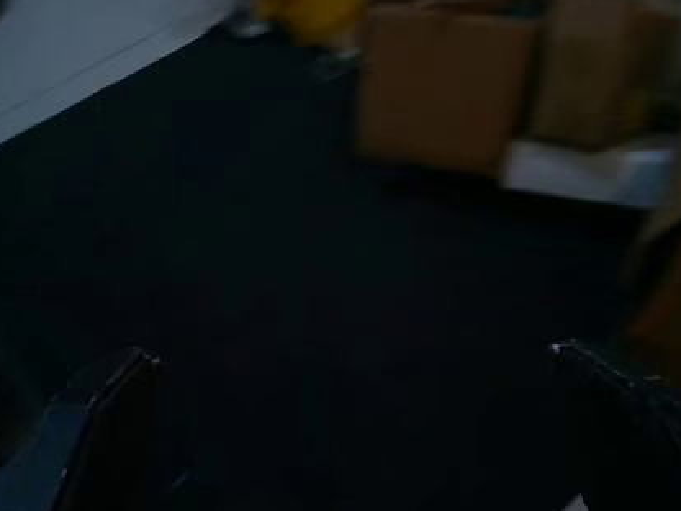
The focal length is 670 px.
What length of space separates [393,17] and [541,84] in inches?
9.33

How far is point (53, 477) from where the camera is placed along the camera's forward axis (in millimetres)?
72

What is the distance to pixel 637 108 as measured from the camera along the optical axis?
988 millimetres

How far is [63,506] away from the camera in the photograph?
0.222 ft

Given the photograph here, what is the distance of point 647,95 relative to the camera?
1.001m

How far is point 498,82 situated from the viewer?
3.278 feet

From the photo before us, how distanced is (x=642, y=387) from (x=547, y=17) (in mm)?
980

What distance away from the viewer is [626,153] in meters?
0.984

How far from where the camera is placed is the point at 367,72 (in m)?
1.059

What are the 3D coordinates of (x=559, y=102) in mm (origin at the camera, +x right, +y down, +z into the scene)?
(315, -221, 990)

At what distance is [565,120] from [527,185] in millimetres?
112

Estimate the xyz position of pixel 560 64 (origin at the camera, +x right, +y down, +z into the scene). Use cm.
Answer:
(30.9, -26.9, 96.6)

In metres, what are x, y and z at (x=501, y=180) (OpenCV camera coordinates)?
(0.252, -0.117, 1.070)

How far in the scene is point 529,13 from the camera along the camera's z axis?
3.225 ft

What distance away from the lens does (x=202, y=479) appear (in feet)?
2.834

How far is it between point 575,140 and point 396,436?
0.504 metres

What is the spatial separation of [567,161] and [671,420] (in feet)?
3.262
